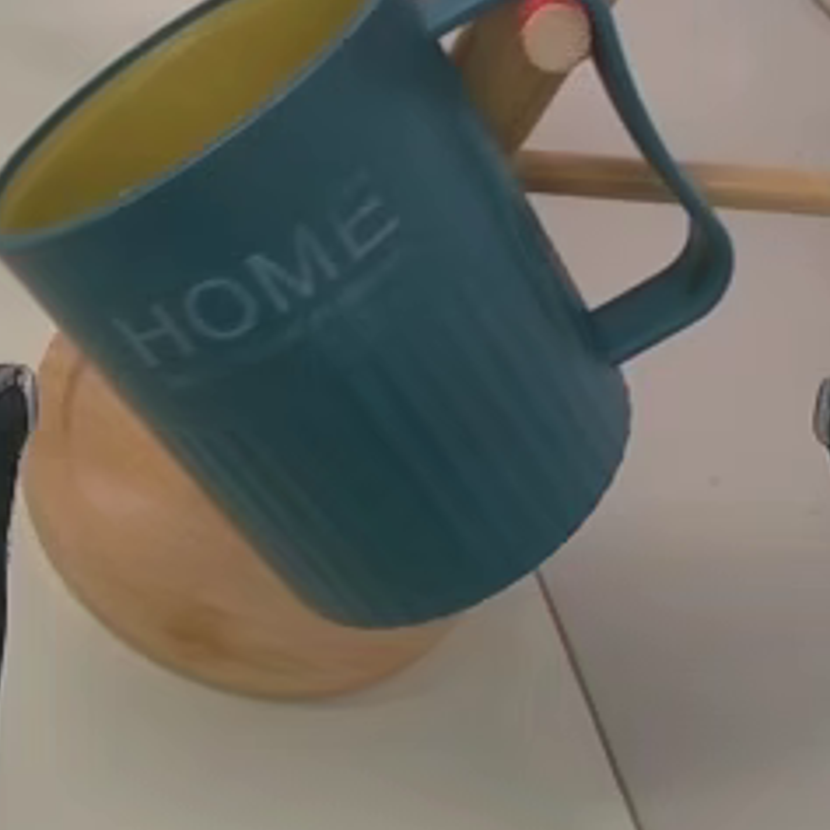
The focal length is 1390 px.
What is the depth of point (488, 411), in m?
0.22
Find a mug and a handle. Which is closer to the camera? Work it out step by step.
Mug: pixel (267, 218), depth ≈ 19.5 cm
Handle: pixel (681, 295), depth ≈ 24.5 cm
Comparison: 19.5 < 24.5
Closer to the camera: mug
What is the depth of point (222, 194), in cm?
19.1
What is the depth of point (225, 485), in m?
0.23
